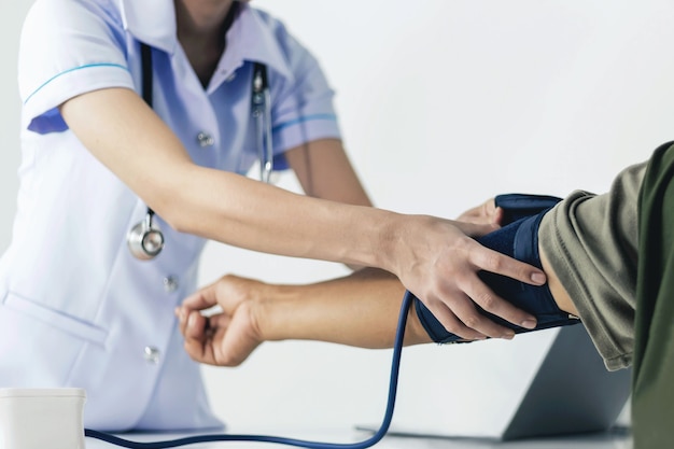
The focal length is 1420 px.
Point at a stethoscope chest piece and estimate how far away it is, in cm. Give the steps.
Location: (145, 239)
Edge pixels: (143, 260), (149, 209)
Apparent size = √((149 − 143)² + (260 − 209)²) = 51 px
Real size ≈ 6.0 cm
Distance = focal length × real size ÷ apparent size = 1420 × 6.0 ÷ 51 = 167.1 cm
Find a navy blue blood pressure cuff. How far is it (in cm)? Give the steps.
Location: (505, 286)
Edge pixels: (462, 340), (546, 196)
Apparent size = √((546 − 462)² + (340 − 196)²) = 167 px
Real size ≈ 16.4 cm
Distance = focal length × real size ÷ apparent size = 1420 × 16.4 ÷ 167 = 139.4 cm
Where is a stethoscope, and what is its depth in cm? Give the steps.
Location: (262, 116)
Edge pixels: (132, 254), (266, 69)
Apparent size = √((266 − 132)² + (254 − 69)²) = 228 px
Real size ≈ 29.4 cm
Distance = focal length × real size ÷ apparent size = 1420 × 29.4 ÷ 228 = 183.1 cm
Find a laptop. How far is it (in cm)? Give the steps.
Location: (558, 395)
Edge pixels: (357, 428), (629, 369)
Apparent size = √((629 − 357)² + (428 − 369)²) = 278 px
Real size ≈ 31.8 cm
Distance = focal length × real size ÷ apparent size = 1420 × 31.8 ÷ 278 = 162.4 cm
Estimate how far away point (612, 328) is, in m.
1.259
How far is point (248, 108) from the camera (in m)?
1.843
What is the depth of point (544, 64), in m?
2.190
